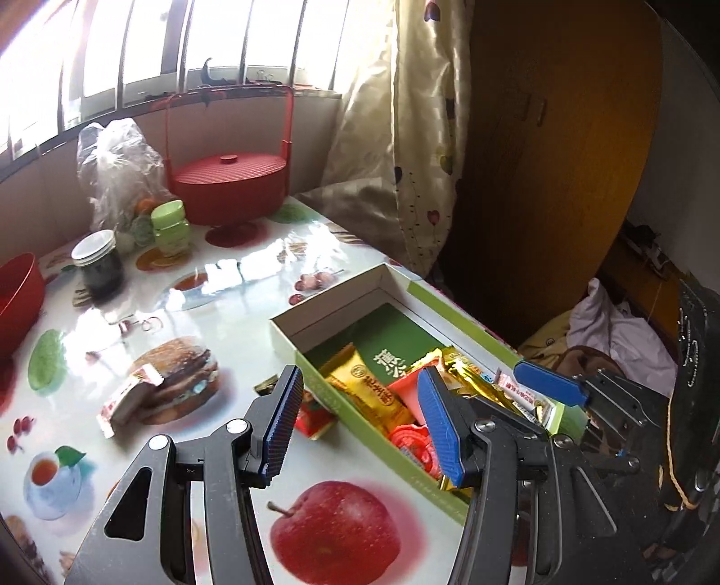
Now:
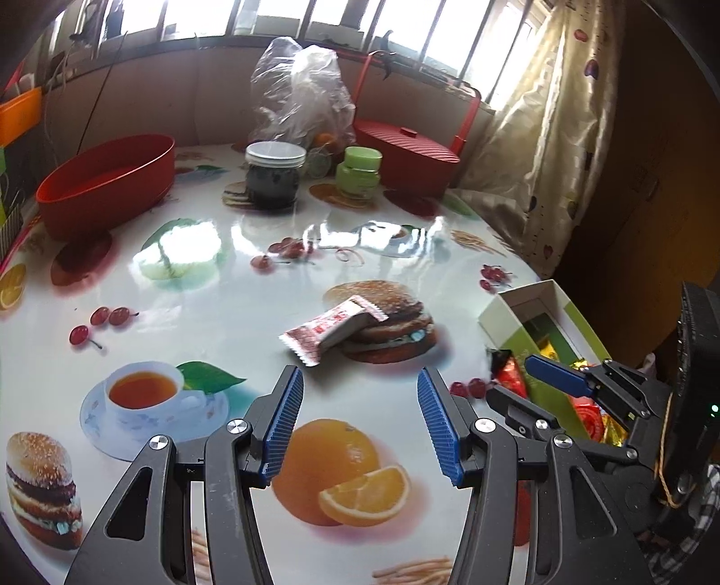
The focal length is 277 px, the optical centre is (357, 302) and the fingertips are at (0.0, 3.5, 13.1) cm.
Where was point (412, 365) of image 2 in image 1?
[192, 418]
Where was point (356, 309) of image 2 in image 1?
[136, 381]
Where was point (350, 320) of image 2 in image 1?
[129, 393]
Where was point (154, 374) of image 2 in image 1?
[46, 460]
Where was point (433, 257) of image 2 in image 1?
[239, 290]
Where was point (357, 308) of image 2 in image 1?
[137, 379]
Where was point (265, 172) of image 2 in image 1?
[88, 268]
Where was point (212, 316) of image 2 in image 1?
[67, 409]
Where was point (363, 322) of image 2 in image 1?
[145, 390]
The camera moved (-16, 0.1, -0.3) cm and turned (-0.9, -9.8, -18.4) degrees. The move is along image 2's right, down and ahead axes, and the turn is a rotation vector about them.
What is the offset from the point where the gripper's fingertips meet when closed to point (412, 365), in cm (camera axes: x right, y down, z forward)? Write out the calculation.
In image 1: (192, 418)
Lens distortion: too large to triangulate
Depth ≈ 19.9 cm
Right of the camera ≈ 4.1 cm
Down from the camera ≈ 4.7 cm
Offset = (right, down, depth) - fingertips = (4.1, 4.7, 19.9) - (0.0, 3.5, 13.1) = (4.1, 1.2, 6.8) cm
Between the fingers? no
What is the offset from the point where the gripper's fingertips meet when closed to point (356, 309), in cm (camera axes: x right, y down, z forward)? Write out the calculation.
In image 1: (136, 381)
Lens distortion: too large to triangulate
Depth ≈ 19.7 cm
Right of the camera = (x - centre x) · depth / focal length = (356 - 357) · 19.7 / 277 = -0.1 cm
Down from the camera = (y - centre y) · depth / focal length = (309 - 302) · 19.7 / 277 = 0.5 cm
Offset = (right, down, depth) - fingertips = (-0.1, 0.5, 19.7) - (0.0, 3.5, 13.1) = (-0.1, -3.0, 6.6) cm
Between the fingers? no
